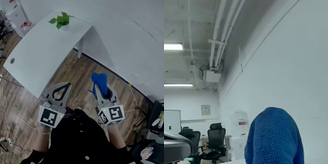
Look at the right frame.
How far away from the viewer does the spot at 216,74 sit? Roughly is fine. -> Depth: 415 centimetres.
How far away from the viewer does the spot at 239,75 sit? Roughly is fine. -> Depth: 251 centimetres.
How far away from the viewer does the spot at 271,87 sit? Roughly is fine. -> Depth: 128 centimetres.
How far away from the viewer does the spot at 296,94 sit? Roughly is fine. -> Depth: 88 centimetres.
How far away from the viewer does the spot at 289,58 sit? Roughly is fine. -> Depth: 101 centimetres.
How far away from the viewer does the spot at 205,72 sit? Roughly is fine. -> Depth: 404 centimetres.
